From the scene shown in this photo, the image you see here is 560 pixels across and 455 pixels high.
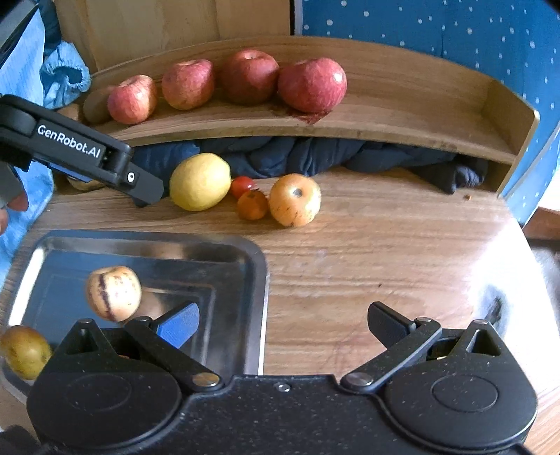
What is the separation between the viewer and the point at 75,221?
0.859ft

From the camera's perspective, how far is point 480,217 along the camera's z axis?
0.829 ft

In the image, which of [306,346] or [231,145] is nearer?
[306,346]

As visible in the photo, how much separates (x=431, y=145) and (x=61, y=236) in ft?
1.406

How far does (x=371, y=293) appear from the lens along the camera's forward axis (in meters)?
0.207

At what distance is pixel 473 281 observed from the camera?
0.680 ft

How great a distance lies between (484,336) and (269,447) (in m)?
0.083

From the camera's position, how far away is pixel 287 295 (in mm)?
208

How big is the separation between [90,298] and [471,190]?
1.402 ft

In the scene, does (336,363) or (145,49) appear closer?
(336,363)

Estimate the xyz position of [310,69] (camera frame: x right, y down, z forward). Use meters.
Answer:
(0.025, -0.160, 0.206)

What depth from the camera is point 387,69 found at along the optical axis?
0.851 ft

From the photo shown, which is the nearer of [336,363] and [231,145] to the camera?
[336,363]

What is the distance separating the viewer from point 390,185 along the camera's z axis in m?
0.281

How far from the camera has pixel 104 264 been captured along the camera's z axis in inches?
8.79

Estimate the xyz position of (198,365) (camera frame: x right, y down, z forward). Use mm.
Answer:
(-23, 33, 62)

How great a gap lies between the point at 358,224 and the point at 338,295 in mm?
78

